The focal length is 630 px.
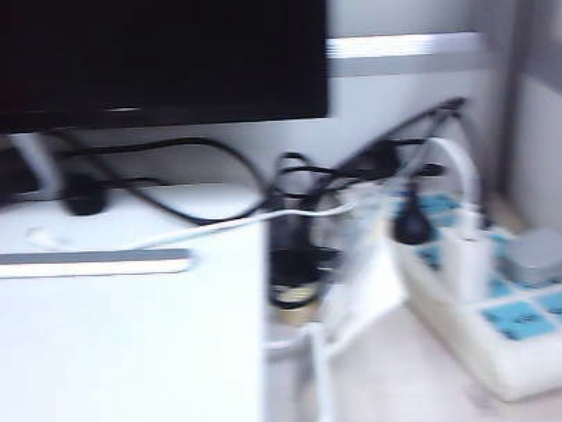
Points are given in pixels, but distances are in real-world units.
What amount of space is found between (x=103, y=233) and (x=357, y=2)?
0.313 metres

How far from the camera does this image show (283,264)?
1.564 feet

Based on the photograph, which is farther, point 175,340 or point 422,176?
point 422,176

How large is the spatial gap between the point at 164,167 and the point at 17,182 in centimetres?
13.0

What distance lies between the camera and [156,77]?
0.421 metres

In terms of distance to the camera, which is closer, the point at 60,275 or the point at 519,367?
the point at 519,367

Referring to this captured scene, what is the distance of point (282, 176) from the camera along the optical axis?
0.573 meters

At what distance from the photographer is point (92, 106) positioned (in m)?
0.428

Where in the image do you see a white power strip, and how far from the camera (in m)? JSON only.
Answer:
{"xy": [518, 313], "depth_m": 0.390}

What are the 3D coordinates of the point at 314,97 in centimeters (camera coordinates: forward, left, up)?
(43.3, -2.3, 7.8)

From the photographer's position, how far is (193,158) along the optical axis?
0.579 metres

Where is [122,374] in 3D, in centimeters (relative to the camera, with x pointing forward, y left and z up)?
(31.8, 7.9, -8.2)

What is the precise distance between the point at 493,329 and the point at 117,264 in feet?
0.779

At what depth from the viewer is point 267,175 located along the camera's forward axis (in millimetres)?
594

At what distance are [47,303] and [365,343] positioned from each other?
203mm

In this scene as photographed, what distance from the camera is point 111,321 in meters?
0.362

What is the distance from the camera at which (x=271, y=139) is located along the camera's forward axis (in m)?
0.589

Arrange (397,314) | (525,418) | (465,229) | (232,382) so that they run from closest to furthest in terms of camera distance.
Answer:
(232,382) → (525,418) → (465,229) → (397,314)
